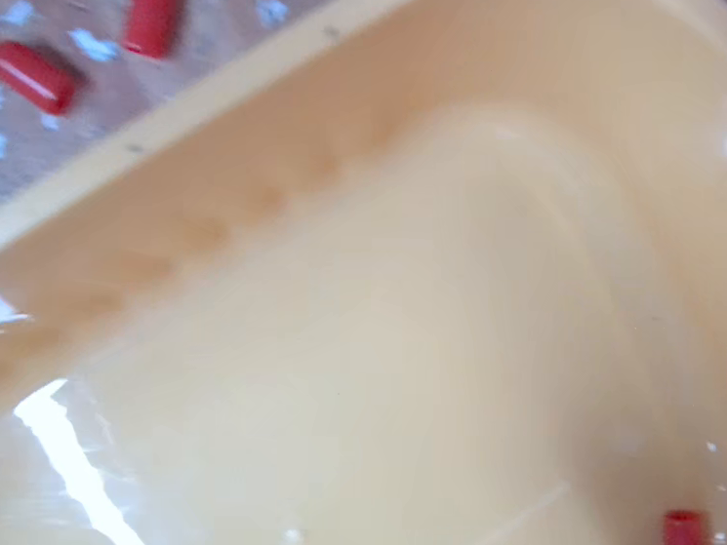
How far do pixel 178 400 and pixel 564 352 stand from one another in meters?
0.102

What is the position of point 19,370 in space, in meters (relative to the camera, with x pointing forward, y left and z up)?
(0.173, 0.086, -0.024)

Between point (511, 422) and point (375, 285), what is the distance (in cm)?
5.0

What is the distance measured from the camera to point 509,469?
6.64 inches

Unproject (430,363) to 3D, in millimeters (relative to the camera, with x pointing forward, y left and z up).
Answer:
(171, -18, -23)

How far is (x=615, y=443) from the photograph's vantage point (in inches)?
6.58

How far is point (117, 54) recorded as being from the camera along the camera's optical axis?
17.8cm

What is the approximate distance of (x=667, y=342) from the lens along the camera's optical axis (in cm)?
16.7

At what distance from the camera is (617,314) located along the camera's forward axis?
0.168m

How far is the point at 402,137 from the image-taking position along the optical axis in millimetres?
171

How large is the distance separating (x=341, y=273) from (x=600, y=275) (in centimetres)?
6.8

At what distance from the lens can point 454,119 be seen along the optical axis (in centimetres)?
17.1

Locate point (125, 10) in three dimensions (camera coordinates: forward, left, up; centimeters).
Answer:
(17.8, 5.9, 6.0)

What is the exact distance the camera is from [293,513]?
171 mm

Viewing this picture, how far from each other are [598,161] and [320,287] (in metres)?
0.078

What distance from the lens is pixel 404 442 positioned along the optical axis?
0.170 metres

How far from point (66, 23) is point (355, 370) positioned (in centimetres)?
10.9

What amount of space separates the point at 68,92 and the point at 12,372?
0.067 m
